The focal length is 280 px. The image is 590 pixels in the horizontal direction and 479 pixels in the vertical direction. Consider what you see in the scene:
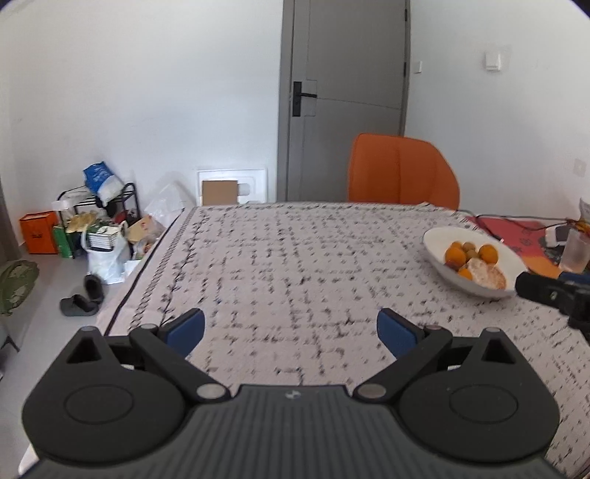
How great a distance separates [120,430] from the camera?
1.54 inches

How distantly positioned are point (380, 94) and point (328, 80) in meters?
0.378

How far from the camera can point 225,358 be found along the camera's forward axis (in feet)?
0.814

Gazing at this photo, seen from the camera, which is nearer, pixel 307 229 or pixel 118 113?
pixel 307 229

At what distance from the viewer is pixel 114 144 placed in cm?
153.2

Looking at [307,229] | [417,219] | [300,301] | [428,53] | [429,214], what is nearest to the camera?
[300,301]

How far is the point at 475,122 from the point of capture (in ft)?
3.388

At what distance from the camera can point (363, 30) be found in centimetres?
136.5

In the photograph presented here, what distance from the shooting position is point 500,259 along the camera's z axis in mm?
400

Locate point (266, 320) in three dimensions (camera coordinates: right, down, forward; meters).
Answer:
(-0.029, 0.084, 0.303)

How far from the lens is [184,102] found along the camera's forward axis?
149.2 cm

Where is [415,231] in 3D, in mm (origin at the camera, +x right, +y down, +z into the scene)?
(250, -29, 521)

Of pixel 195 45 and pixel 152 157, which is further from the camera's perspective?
pixel 152 157

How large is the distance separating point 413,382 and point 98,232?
1.814 meters

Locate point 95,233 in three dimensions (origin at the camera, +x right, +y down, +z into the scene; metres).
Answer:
(-1.222, -0.076, 1.380)

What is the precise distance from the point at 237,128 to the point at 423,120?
1197 millimetres

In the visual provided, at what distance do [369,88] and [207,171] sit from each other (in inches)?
48.34

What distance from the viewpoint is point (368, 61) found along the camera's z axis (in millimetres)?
1479

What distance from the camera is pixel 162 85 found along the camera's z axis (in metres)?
1.410

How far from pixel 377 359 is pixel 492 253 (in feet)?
1.011

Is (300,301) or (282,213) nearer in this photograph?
(300,301)

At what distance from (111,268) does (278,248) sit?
1.481 m

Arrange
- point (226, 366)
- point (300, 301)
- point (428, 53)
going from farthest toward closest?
point (428, 53), point (300, 301), point (226, 366)
